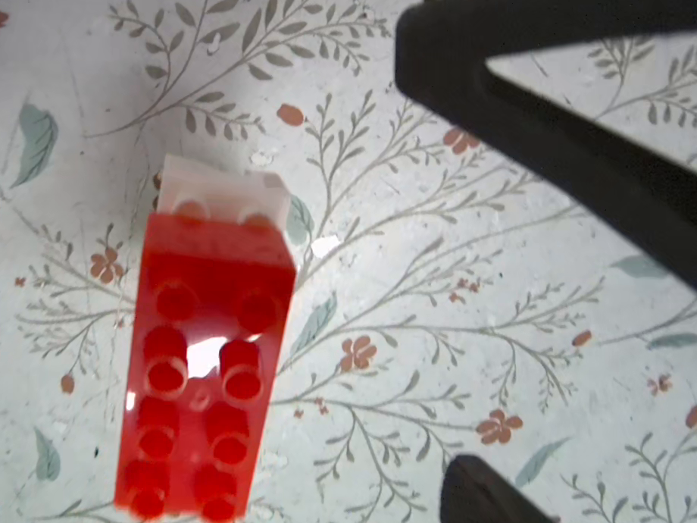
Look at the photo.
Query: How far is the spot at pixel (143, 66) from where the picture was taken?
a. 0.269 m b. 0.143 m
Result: b
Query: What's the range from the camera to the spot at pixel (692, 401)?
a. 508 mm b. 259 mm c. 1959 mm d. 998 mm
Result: b
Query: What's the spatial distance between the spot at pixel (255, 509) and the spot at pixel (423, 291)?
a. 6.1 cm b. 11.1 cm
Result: b
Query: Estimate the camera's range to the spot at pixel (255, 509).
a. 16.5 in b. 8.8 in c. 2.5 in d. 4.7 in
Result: b
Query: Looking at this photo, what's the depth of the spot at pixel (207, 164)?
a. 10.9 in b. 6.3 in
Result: b
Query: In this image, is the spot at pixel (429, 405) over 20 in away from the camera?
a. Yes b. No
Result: b
